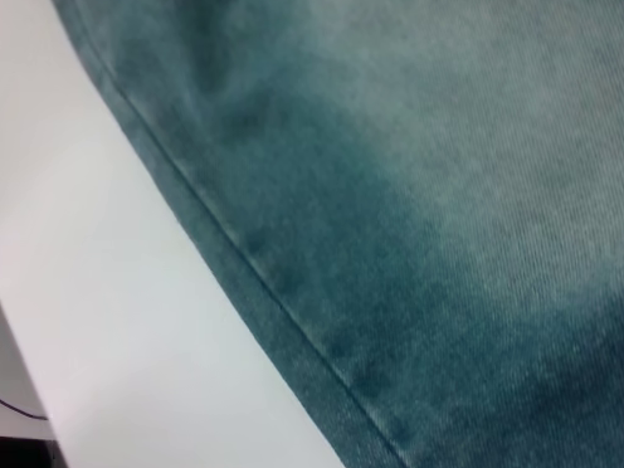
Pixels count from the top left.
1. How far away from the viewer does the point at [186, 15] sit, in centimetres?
31.2 centimetres
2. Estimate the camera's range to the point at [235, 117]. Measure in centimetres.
28.8 centimetres
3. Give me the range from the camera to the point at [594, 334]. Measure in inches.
7.7 inches
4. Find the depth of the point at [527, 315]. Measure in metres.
0.208 metres
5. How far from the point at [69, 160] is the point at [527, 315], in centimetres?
21.4 centimetres
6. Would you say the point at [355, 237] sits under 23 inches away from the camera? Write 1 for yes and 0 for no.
1
